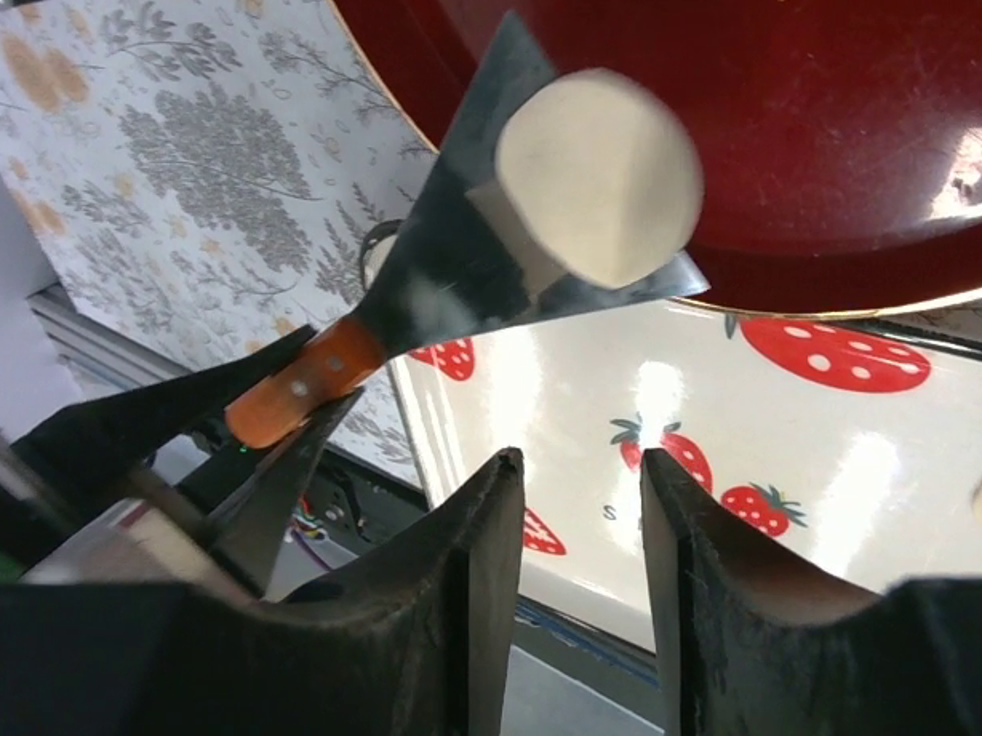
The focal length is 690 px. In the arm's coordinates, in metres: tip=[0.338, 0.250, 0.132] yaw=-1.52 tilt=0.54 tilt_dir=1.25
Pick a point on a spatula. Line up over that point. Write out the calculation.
Spatula: at (472, 279)
Going straight down, the gripper lands at: (764, 222)
Offset right in the picture ≈ -0.071 m
Offset up in the picture ≈ -0.006 m
Picture right, in the arm's axes = (cos(yaw), sin(yaw)) = (cos(-1.52), sin(-1.52)) = (0.051, -0.999)
Picture up, in the arm's axes = (-sin(yaw), cos(yaw)) = (0.999, 0.051)
Move = offset right * picture right + offset up * picture up = -0.071 * (0.051, -0.999) + (-0.006) * (0.999, 0.051) = (-0.010, 0.071) m
New position = tip + move = (0.338, 0.250) + (-0.010, 0.071) = (0.328, 0.321) m
Length of the move = sqrt((-0.010)^2 + 0.071^2) = 0.072 m
Already lined up (within 0.02 m)? 0.072 >= 0.02, so no
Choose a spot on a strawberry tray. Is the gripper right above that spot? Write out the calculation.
Strawberry tray: at (840, 426)
Going straight down, the gripper lands at: (764, 222)
Offset right in the picture ≈ 0.042 m
Offset up in the picture ≈ -0.077 m
Picture right, in the arm's axes = (cos(yaw), sin(yaw)) = (cos(-1.52), sin(-1.52)) = (0.051, -0.999)
Picture up, in the arm's axes = (-sin(yaw), cos(yaw)) = (0.999, 0.051)
Move = offset right * picture right + offset up * picture up = 0.042 * (0.051, -0.999) + (-0.077) * (0.999, 0.051) = (-0.075, -0.046) m
New position = tip + move = (0.338, 0.250) + (-0.075, -0.046) = (0.263, 0.204) m
Length of the move = sqrt((-0.075)^2 + (-0.046)^2) = 0.088 m
Lined up (within 0.02 m)? 0.088 >= 0.02, so no
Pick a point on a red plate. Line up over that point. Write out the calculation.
Red plate: at (954, 130)
Going straight down, the gripper lands at: (764, 222)
Offset right in the picture ≈ 0.047 m
Offset up in the picture ≈ 0.040 m
Picture right, in the arm's axes = (cos(yaw), sin(yaw)) = (cos(-1.52), sin(-1.52)) = (0.051, -0.999)
Picture up, in the arm's axes = (-sin(yaw), cos(yaw)) = (0.999, 0.051)
Move = offset right * picture right + offset up * picture up = 0.047 * (0.051, -0.999) + 0.040 * (0.999, 0.051) = (0.042, -0.045) m
New position = tip + move = (0.338, 0.250) + (0.042, -0.045) = (0.380, 0.205) m
Length of the move = sqrt(0.042^2 + (-0.045)^2) = 0.062 m
Already lined up (within 0.02 m)? 0.062 >= 0.02, so no
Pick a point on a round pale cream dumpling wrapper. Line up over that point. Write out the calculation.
Round pale cream dumpling wrapper: at (595, 157)
Going straight down, the gripper lands at: (764, 222)
Offset right in the picture ≈ -0.025 m
Offset up in the picture ≈ 0.043 m
Picture right, in the arm's axes = (cos(yaw), sin(yaw)) = (cos(-1.52), sin(-1.52)) = (0.051, -0.999)
Picture up, in the arm's axes = (-sin(yaw), cos(yaw)) = (0.999, 0.051)
Move = offset right * picture right + offset up * picture up = -0.025 * (0.051, -0.999) + 0.043 * (0.999, 0.051) = (0.042, 0.027) m
New position = tip + move = (0.338, 0.250) + (0.042, 0.027) = (0.380, 0.277) m
Length of the move = sqrt(0.042^2 + 0.027^2) = 0.050 m
Already lined up (within 0.02 m)? 0.050 >= 0.02, so no
